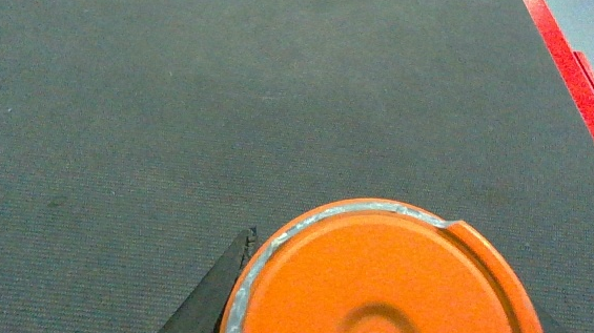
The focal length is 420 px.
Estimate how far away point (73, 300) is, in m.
0.23
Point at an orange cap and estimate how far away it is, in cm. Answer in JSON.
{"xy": [384, 290], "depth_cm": 6.3}
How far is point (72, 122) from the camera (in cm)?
30.7
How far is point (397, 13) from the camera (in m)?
0.44
